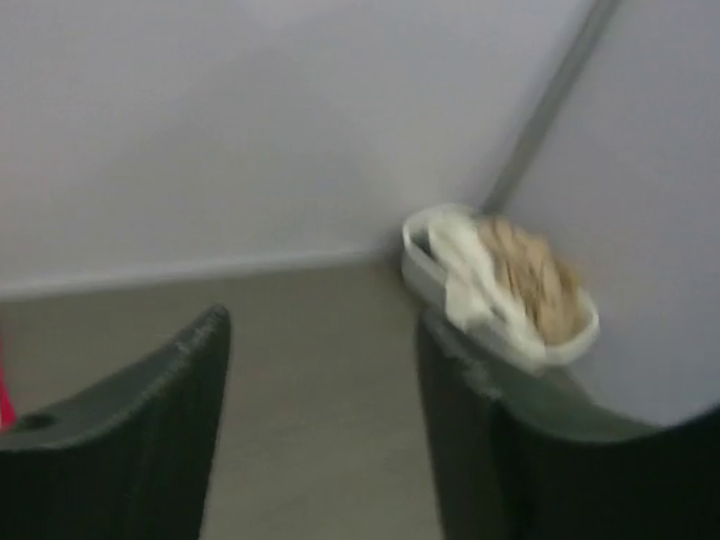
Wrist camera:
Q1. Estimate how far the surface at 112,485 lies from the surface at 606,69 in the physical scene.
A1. They're about 1.036 metres apart.

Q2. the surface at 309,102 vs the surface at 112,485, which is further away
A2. It would be the surface at 309,102.

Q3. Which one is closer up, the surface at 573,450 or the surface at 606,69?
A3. The closer one is the surface at 573,450.

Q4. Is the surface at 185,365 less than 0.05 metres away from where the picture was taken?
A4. no

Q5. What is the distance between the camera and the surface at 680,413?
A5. The depth is 0.904 metres.

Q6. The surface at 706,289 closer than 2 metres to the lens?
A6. yes

